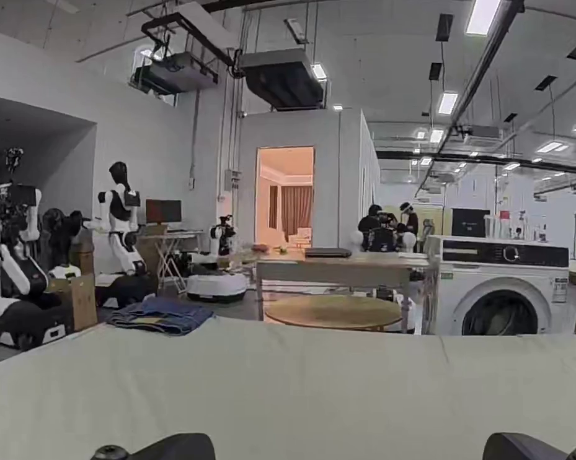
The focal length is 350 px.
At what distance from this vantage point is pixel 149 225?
5074mm

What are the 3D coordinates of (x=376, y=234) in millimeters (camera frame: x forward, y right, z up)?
(2767, 702, -29)

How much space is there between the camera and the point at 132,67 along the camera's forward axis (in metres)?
5.572

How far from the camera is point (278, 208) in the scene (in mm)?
7129

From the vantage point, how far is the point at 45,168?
187.77 inches

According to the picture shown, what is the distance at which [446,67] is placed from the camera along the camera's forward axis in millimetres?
7679

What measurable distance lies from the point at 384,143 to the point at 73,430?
9196 mm

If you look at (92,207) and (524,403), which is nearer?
(524,403)

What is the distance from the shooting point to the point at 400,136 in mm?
8590

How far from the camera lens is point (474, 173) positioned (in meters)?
7.300

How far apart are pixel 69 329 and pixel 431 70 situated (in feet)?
29.497

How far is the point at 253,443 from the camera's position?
42.2cm

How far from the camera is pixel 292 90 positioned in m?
5.676

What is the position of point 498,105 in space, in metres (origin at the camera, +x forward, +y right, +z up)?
(7.809, 5.326, 3.462)

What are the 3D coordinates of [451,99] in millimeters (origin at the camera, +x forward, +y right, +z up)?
(6260, 3124, 2707)

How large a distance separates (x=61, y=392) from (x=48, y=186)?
5460 millimetres

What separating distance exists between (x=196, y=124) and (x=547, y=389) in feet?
21.763

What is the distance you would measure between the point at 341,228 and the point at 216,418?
19.511 feet

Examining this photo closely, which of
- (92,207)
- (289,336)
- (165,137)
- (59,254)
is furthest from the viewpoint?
(165,137)

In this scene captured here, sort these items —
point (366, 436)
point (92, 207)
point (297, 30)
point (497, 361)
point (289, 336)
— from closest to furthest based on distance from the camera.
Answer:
point (366, 436)
point (497, 361)
point (289, 336)
point (92, 207)
point (297, 30)

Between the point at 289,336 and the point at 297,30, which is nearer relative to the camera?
the point at 289,336

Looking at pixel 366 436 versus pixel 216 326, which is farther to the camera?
pixel 216 326

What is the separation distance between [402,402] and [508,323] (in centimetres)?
102.4
